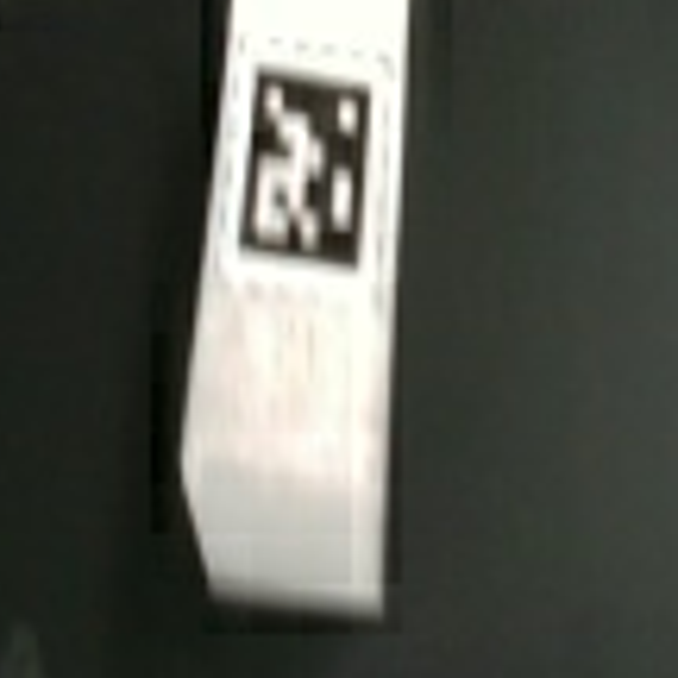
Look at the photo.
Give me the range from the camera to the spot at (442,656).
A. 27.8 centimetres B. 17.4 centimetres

B

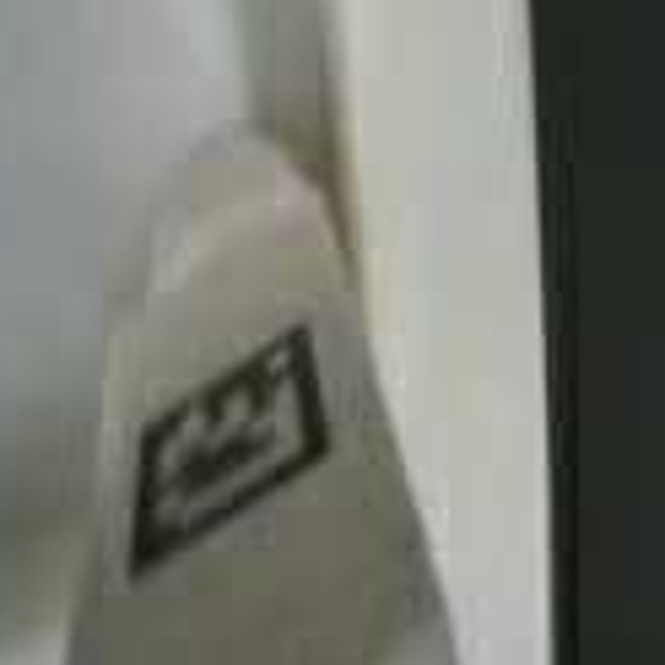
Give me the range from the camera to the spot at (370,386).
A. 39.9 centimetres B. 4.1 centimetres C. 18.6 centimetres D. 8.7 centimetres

D

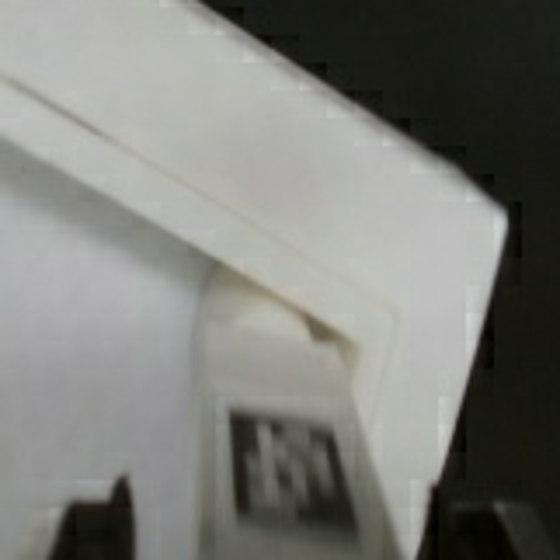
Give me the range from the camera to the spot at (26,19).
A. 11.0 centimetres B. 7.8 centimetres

A

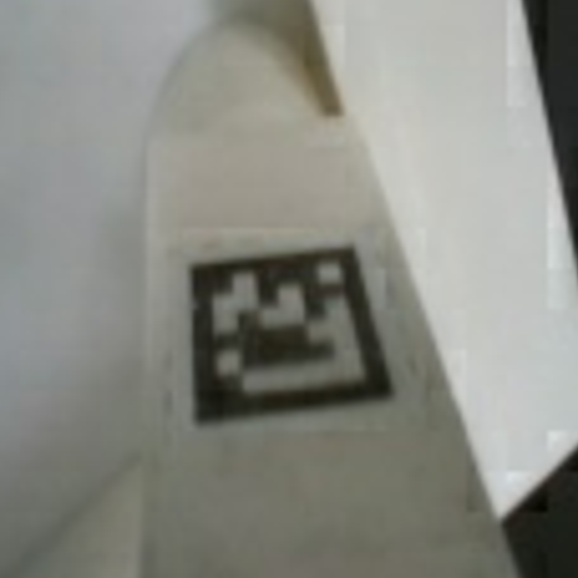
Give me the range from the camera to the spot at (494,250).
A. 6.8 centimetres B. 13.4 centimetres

B

